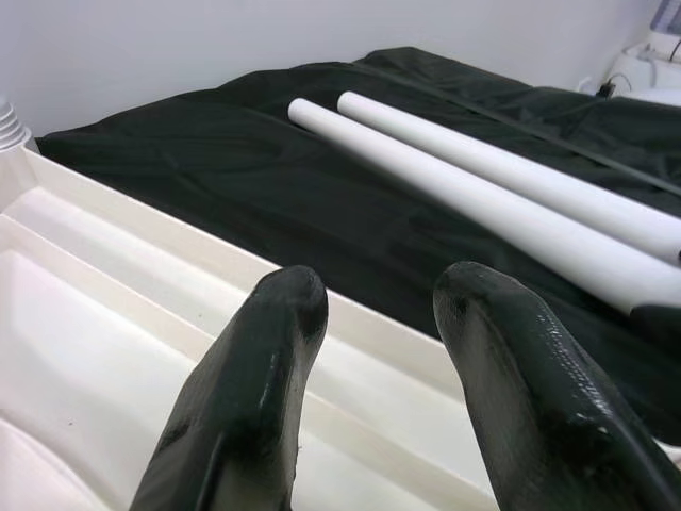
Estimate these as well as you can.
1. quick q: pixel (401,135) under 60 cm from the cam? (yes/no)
Yes.
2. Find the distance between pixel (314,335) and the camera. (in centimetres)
Roughly 8.2 cm.
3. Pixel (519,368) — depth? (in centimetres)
Roughly 6.2 cm.
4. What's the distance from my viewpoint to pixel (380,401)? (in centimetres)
Roughly 19.5 cm.
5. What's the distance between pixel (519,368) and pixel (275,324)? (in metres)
Roughly 0.038 m.
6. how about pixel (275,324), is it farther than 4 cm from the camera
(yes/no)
Yes.
